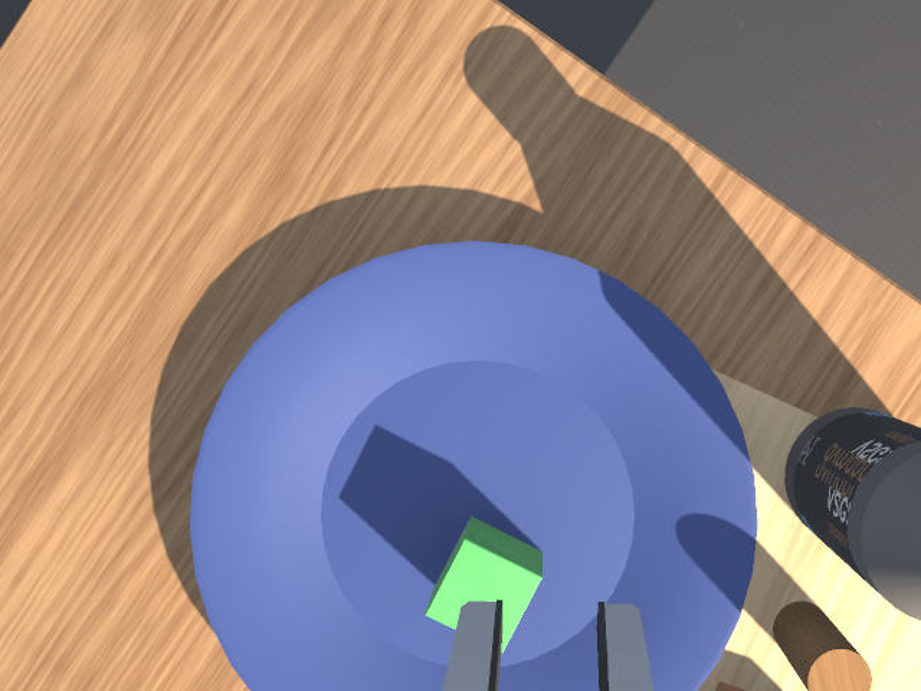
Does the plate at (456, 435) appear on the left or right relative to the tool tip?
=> Left
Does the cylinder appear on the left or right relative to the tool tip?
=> Right
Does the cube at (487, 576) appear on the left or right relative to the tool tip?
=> Left
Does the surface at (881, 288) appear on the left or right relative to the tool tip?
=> Right
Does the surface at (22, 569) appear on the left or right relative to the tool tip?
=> Left
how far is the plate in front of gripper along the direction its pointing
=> 21.3cm
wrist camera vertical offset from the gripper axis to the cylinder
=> 17.1cm down
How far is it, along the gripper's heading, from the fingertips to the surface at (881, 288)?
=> 25.0cm
